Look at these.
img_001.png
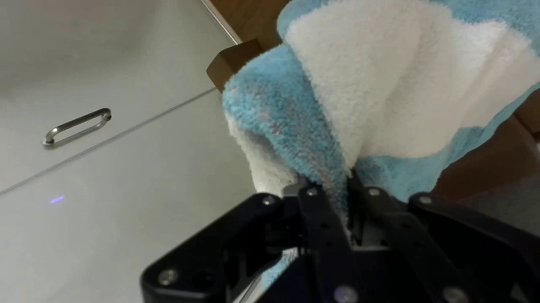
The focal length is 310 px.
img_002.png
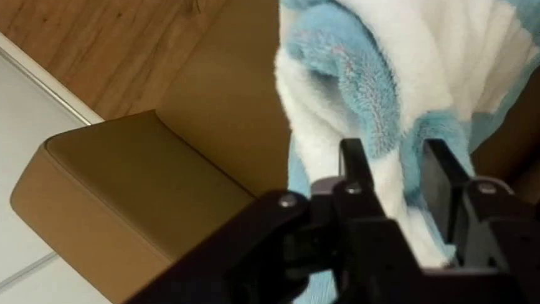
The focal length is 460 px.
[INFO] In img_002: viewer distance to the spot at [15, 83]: 129.3 cm
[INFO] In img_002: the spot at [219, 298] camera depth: 9.1 cm
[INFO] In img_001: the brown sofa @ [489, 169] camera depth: 71.0 cm
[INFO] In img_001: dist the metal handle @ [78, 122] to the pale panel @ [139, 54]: 47.4 cm
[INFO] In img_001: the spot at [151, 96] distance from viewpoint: 132.4 cm
